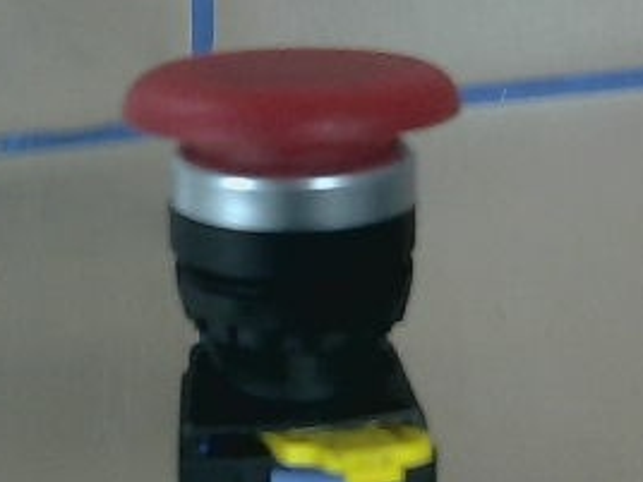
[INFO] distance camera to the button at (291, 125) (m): 0.12
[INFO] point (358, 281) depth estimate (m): 0.13
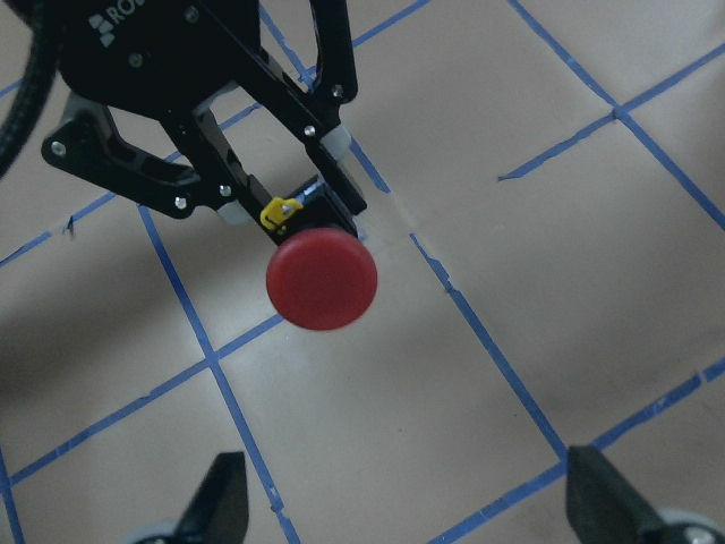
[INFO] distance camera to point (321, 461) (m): 0.48
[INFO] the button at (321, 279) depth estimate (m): 0.24
